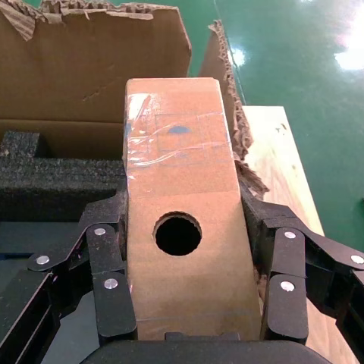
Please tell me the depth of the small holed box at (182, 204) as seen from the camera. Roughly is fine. It's about 0.14 m away.
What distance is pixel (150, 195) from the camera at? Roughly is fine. The depth is 0.14 m.
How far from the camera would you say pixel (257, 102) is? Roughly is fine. That's 1.52 m.
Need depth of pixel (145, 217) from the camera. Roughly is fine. I'd say 0.14 m.
